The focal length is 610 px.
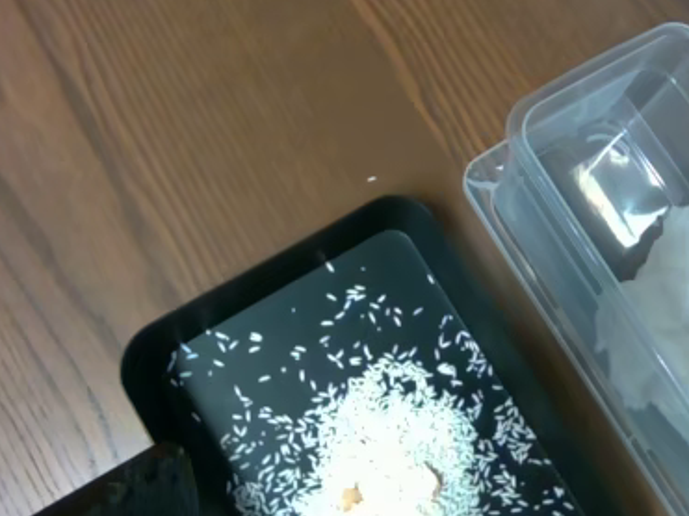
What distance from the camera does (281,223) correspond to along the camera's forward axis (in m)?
0.39

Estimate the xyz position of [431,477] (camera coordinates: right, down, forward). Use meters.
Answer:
(0.051, 0.128, 0.347)

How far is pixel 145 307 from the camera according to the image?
376mm

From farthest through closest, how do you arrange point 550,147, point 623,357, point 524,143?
point 550,147
point 623,357
point 524,143

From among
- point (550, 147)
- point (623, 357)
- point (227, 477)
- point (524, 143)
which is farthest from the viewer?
point (550, 147)

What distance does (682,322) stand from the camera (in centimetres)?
34.2

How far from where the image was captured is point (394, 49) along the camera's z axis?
1.370 feet

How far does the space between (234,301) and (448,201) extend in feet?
0.48

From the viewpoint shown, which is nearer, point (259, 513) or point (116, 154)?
point (259, 513)

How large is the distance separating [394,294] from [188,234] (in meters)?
0.13

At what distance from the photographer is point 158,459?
9.4 centimetres

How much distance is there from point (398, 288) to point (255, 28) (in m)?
0.20

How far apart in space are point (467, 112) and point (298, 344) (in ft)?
0.63

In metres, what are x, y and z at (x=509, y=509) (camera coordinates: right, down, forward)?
(0.097, 0.148, 0.343)

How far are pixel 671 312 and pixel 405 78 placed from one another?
0.23m

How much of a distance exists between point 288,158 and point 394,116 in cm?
7.6

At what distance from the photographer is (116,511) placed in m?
0.08

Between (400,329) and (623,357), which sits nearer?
(623,357)

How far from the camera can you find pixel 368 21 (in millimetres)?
423

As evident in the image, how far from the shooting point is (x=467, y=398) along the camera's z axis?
35.9cm

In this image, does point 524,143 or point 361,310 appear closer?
point 524,143

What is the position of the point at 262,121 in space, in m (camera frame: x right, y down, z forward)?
(-0.051, -0.088, 0.404)

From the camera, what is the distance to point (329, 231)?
0.38m
